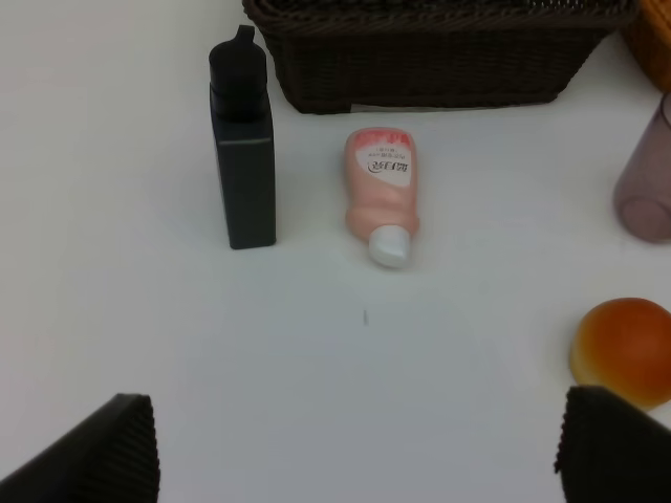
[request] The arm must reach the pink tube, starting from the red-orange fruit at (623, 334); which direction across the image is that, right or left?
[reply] left
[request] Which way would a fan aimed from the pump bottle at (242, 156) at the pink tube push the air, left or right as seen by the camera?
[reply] right
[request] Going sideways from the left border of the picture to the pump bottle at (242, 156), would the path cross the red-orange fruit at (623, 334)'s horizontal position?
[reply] no
